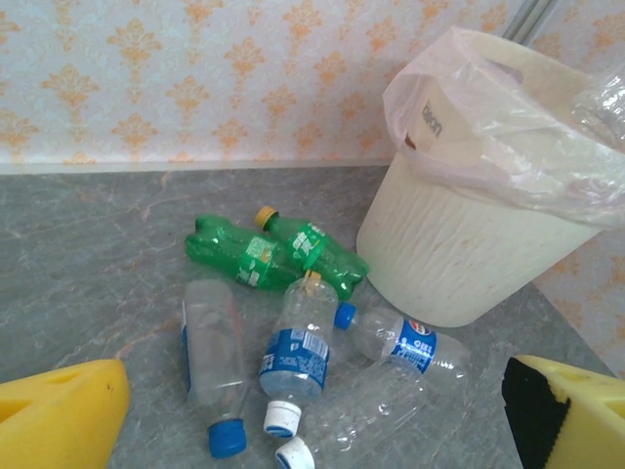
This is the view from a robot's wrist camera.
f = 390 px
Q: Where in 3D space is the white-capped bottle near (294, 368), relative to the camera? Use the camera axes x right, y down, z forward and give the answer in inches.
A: -0.5, 4.8, 13.8
